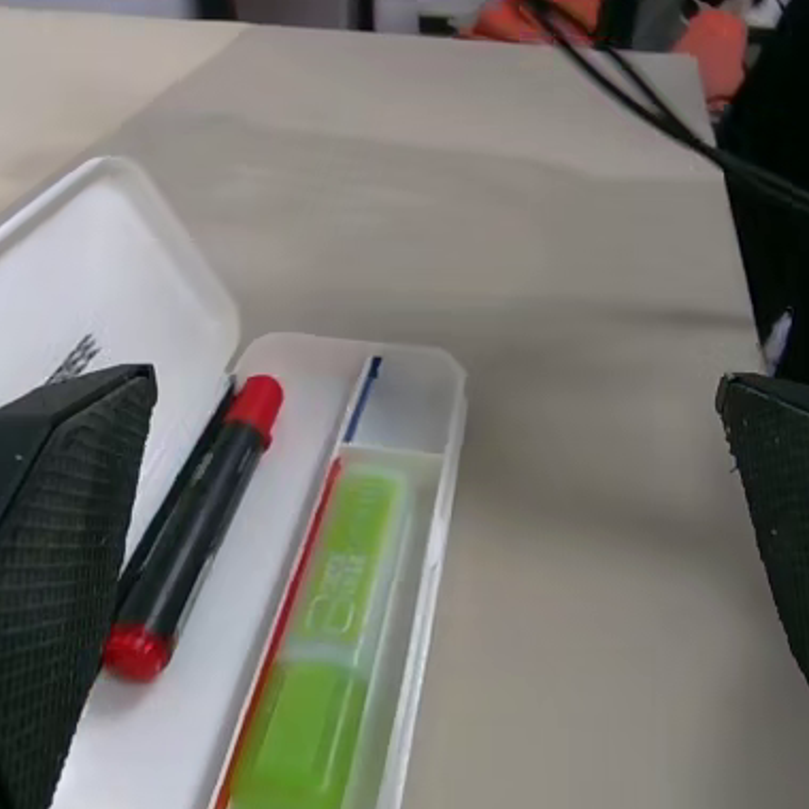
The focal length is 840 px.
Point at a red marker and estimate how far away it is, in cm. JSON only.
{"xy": [150, 620], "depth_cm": 21.8}
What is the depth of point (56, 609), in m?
0.07
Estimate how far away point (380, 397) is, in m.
0.32
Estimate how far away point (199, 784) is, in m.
0.20
